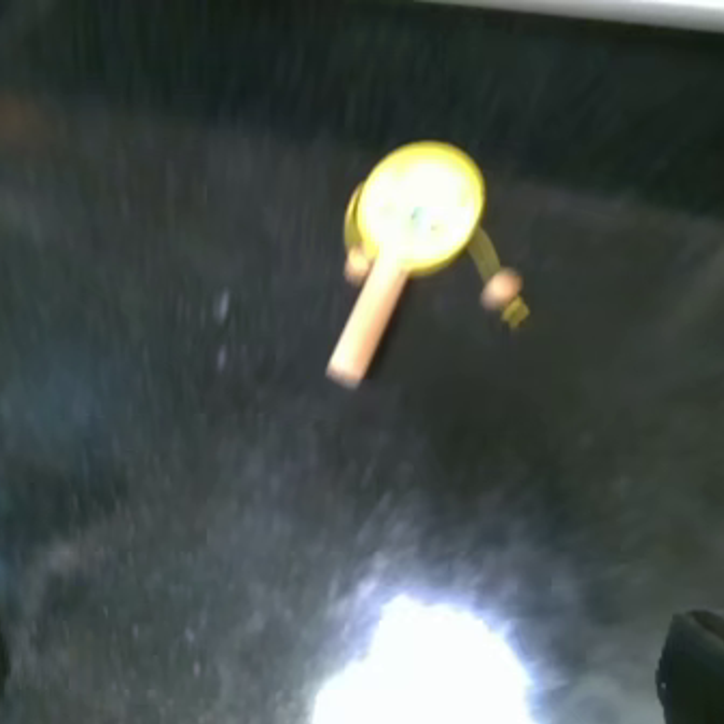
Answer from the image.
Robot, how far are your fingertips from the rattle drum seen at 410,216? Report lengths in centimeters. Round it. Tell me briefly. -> About 23 centimetres from the rattle drum seen at 410,216.
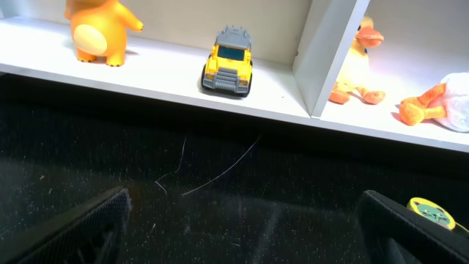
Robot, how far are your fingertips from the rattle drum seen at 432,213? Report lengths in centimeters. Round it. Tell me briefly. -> About 35 centimetres from the rattle drum seen at 432,213.
